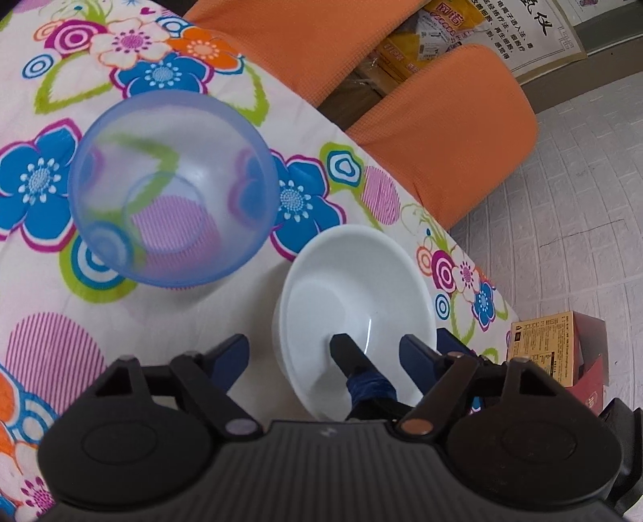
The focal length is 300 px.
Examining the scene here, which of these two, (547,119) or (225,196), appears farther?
(547,119)

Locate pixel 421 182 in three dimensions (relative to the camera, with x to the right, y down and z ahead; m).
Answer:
(0.229, -0.216, 0.720)

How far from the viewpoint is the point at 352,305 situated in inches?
8.40

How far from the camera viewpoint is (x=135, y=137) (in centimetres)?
13.9

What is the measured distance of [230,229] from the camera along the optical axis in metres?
0.159

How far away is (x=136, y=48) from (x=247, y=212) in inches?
6.73

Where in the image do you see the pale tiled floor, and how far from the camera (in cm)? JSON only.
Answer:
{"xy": [582, 192], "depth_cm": 59.0}

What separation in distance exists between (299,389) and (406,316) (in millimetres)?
103

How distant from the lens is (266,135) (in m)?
0.202

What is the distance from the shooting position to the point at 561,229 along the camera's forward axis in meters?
0.612

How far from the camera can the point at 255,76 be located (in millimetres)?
207

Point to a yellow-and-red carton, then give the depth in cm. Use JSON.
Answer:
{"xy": [558, 353], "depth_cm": 31.0}

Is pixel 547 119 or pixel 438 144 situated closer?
pixel 438 144

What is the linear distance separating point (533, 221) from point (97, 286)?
91.5 cm

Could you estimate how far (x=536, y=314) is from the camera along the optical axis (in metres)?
0.579

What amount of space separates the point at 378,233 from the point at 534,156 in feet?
3.191

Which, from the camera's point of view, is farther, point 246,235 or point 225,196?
point 225,196

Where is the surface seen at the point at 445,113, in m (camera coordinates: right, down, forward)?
(0.259, -0.350, 0.583)

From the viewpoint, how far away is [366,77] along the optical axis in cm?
74.9
